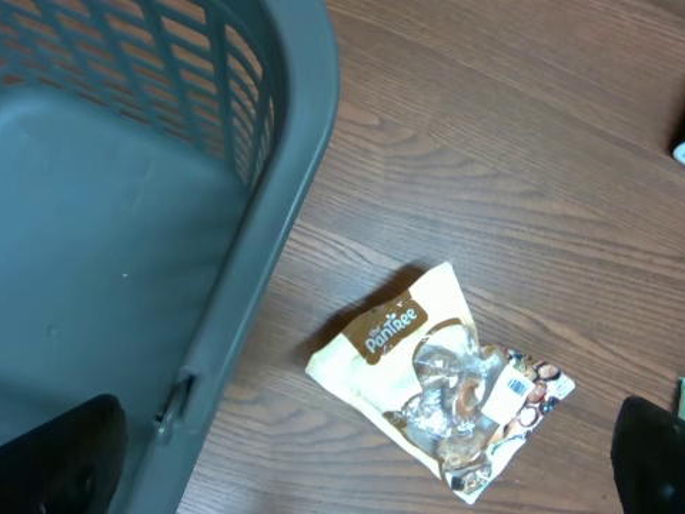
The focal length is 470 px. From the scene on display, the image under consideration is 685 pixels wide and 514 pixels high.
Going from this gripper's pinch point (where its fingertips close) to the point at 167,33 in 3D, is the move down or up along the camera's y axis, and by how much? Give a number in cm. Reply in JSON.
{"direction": "up", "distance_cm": 14.4}

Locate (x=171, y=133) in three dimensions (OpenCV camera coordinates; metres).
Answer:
(-0.141, -0.102, 0.390)

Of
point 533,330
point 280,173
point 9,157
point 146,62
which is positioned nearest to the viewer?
point 280,173

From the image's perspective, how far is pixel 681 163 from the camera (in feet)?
1.603

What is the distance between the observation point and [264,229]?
155mm

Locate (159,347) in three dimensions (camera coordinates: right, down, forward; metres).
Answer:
(-0.157, 0.078, 0.404)

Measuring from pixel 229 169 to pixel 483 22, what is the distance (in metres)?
0.302

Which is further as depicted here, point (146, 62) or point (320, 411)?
point (320, 411)

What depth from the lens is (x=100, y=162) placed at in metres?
0.406

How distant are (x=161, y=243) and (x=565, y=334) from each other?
39.8 centimetres

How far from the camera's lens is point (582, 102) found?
48.0 centimetres

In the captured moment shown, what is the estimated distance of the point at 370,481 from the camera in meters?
0.428

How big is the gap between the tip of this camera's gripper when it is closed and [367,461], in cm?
36.9

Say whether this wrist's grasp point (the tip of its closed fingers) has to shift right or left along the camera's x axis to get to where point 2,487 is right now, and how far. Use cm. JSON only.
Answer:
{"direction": "left", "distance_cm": 5.1}

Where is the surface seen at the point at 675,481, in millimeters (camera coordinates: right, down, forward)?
(52, 35, 69)

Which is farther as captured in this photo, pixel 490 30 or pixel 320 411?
pixel 490 30

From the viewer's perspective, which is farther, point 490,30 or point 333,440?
point 490,30

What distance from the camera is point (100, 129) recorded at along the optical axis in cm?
40.5

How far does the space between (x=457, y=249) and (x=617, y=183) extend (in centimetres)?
19.5

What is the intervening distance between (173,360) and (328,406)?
0.143m

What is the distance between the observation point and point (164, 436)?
151mm

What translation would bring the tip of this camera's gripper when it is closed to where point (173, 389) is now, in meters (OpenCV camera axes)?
(-0.057, 0.008, 0.055)

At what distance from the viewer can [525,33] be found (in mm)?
476

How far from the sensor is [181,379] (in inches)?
5.89

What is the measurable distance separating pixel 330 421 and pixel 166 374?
0.151 m

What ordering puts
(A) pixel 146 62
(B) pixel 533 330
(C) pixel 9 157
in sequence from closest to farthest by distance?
(A) pixel 146 62 → (C) pixel 9 157 → (B) pixel 533 330

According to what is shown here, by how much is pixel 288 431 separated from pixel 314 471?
1.73 inches
